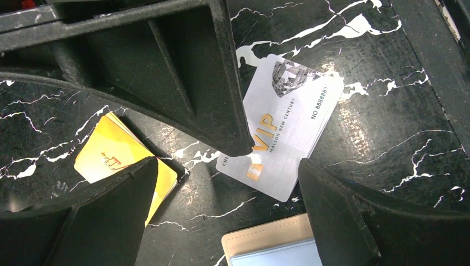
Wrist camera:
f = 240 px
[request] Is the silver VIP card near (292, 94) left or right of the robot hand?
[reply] right
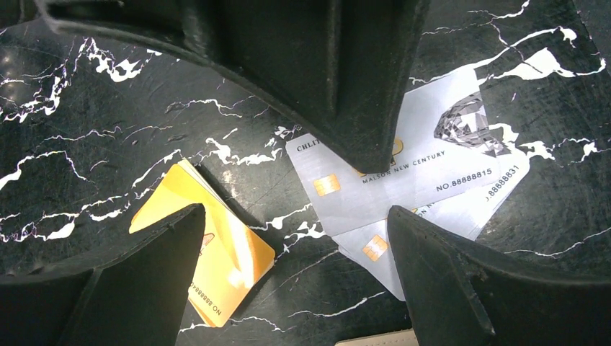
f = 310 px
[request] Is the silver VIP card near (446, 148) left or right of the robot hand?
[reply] right
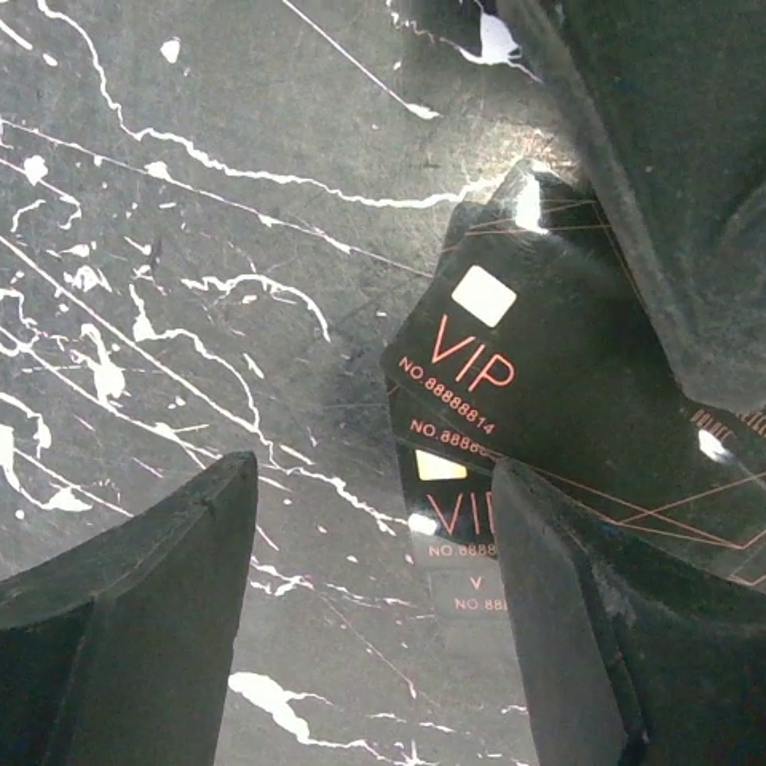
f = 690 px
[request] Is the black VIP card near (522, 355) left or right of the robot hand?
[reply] right
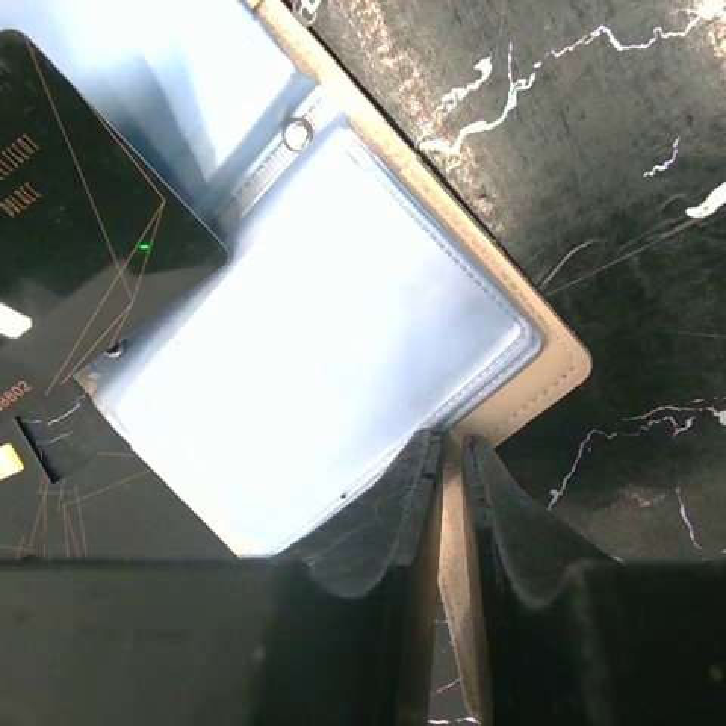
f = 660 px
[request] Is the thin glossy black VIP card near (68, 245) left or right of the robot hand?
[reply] left
